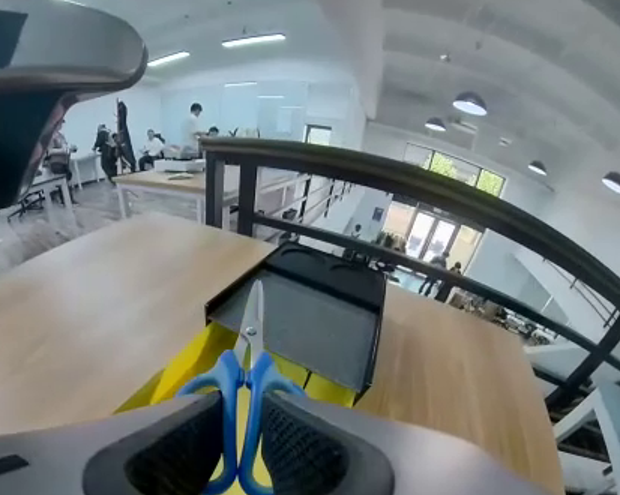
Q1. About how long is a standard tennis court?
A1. A standard tennis court is about 24 metres long.

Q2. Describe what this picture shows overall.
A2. A gripper's dark textured fingertips are at work above a wooden table, where a yellow and black container sits. Behind the table is a dark railing, and beyond it is a bright, high-ceilinged room with people in the background. Hanging lamps and tall windows can be seen on the right.

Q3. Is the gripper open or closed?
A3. Closed on the scissors' handles

Q4. Is the surface at (171, 329) farther from the camera than the surface at (129, 387)?
A4. Yes

Q5. how far away is the yellow box tray located at (195, 357) from the camera in this shot
Give it in cm. Round it.
A5. 22 cm

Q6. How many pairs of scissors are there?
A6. One pair

